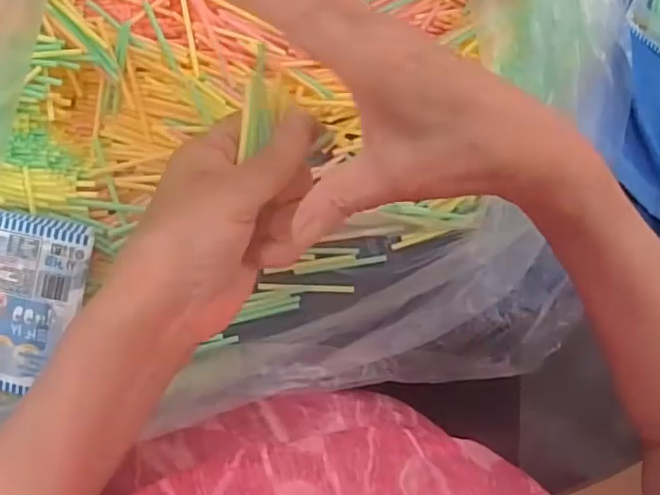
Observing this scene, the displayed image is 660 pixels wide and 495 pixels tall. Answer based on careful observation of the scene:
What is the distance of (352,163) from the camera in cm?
26.6

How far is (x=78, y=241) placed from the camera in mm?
335

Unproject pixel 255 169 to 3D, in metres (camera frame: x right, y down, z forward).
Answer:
(-0.033, -0.035, 0.279)

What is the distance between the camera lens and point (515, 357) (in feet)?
1.385

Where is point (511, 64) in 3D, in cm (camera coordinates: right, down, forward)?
(12.5, -12.2, 38.9)

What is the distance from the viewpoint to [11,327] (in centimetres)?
32.2

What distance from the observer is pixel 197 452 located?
320 mm

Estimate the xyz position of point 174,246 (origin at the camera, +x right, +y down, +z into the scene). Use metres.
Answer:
(-0.066, -0.001, 0.259)

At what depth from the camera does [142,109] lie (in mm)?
373

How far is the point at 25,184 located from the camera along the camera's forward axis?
0.340 meters

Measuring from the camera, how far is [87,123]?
373 millimetres

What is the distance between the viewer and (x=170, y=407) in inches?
13.22
